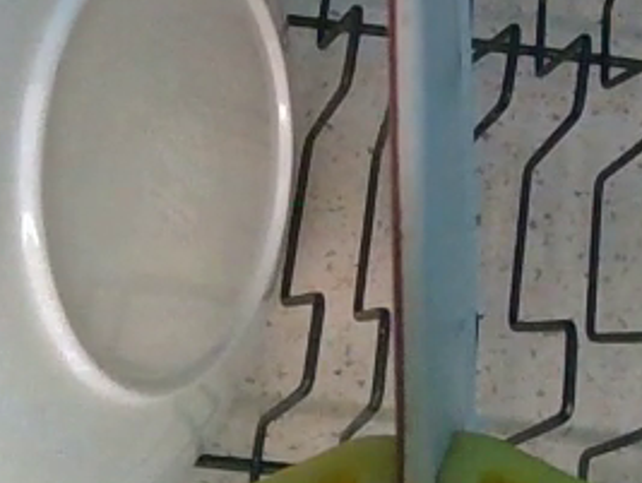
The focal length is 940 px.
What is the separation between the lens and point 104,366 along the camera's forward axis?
0.208 m

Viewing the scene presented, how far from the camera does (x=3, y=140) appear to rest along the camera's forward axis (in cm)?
17.7

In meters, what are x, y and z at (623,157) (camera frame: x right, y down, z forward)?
(0.112, -0.031, 0.339)

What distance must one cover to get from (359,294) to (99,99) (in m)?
0.151

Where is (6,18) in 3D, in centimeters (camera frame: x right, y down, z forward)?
(-5.8, -4.1, 17.5)

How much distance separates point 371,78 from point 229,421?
129 mm

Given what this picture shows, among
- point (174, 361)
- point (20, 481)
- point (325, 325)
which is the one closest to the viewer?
point (20, 481)

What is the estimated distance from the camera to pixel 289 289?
1.070 ft

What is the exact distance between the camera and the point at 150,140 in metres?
0.215

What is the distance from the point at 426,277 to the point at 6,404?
0.139 meters

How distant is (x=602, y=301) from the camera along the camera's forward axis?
0.332m

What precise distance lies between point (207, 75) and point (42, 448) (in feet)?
0.308

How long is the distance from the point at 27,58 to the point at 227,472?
0.178m

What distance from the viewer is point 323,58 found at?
1.118 feet

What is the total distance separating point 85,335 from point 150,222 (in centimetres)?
3.1

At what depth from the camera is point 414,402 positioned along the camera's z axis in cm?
7.7

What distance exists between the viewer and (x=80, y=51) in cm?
18.9

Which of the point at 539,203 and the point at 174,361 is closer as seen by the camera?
the point at 174,361

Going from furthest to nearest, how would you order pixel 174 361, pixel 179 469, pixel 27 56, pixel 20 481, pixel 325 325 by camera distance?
pixel 325 325 → pixel 179 469 → pixel 174 361 → pixel 20 481 → pixel 27 56

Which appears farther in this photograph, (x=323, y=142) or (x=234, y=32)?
(x=323, y=142)

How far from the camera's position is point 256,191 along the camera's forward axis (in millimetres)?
267

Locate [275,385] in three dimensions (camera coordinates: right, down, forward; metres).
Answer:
(-0.014, 0.047, 0.323)
